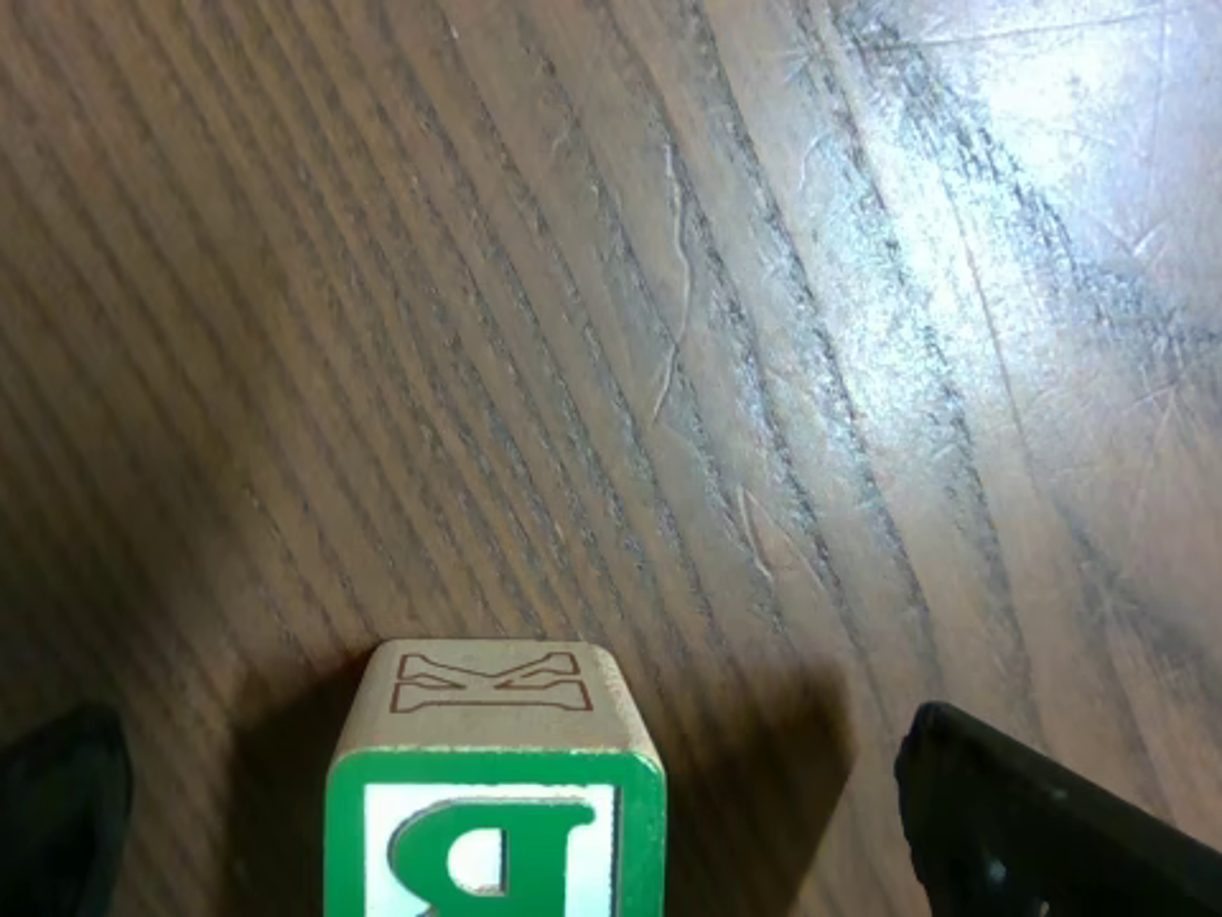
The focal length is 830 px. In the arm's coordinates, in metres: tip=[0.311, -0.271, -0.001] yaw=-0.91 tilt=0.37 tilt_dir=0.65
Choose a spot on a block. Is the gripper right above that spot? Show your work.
Block: at (497, 775)
Spot straight below the gripper: (499, 752)
Gap right in the image ≈ 0.000 m
Gap up in the image ≈ 0.009 m, after correcting for the viewing angle (in raw pixels, the point is below the landing spot)
Image right, in the arm's axes = (cos(yaw), sin(yaw)) = (cos(-0.91), sin(-0.91)) = (0.614, -0.790)
Image up, in the arm's axes = (-sin(yaw), cos(yaw)) = (0.790, 0.614)
Move = gap right · image right + gap up · image up = 0.000 · (0.614, -0.790) + 0.009 · (0.790, 0.614) = (0.007, 0.006) m
Target = tip + move = (0.311, -0.271) + (0.007, 0.006) = (0.318, -0.265) m
Distance to move = √(0.007² + 0.006²) = 0.009 m
Lined up (within 0.02 m)? 0.009 < 0.02, so yes
